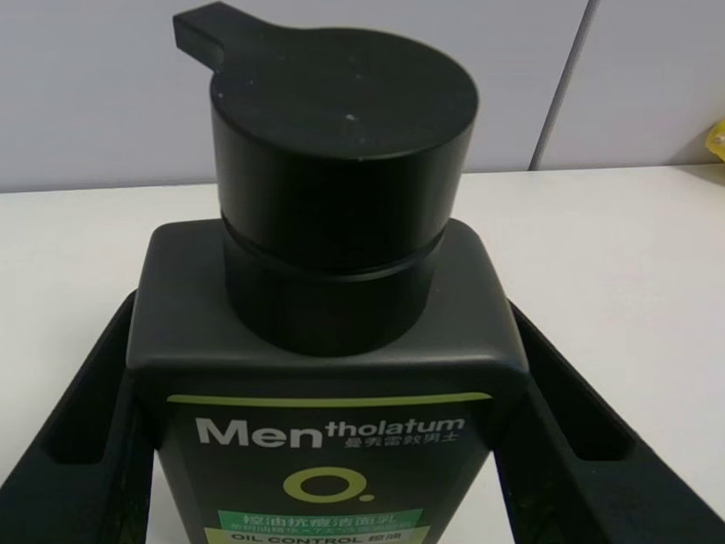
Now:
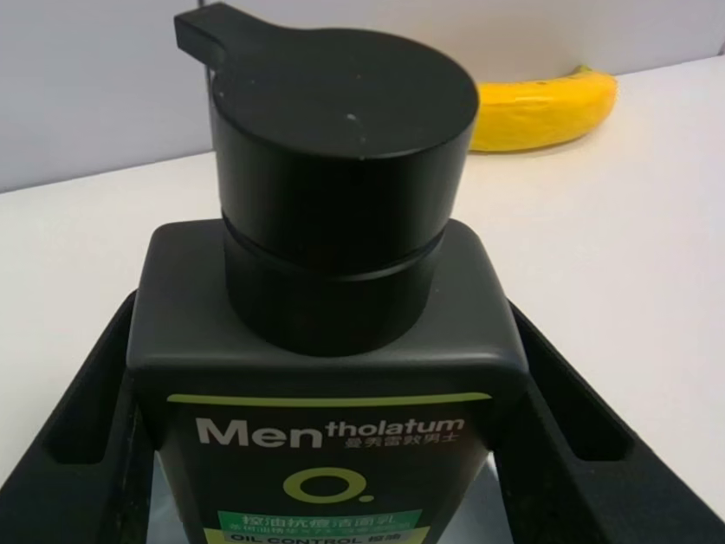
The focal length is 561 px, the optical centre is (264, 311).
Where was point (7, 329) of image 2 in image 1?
hidden
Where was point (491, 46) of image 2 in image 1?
out of view
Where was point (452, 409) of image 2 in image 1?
on the gripper
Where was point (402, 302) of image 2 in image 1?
on the gripper
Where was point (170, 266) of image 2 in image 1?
on the gripper
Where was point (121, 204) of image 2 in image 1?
hidden
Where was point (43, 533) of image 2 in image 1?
on the gripper
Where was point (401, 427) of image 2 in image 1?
on the gripper
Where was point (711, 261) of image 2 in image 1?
out of view
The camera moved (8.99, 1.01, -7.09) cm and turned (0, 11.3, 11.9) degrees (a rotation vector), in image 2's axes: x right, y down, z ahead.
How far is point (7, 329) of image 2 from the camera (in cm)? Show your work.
In image 1: hidden, so can't triangulate
Estimated depth ≈ 27.7 cm
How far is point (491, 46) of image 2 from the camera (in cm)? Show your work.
In image 1: out of view, so can't triangulate
Estimated depth ≈ 36.5 cm
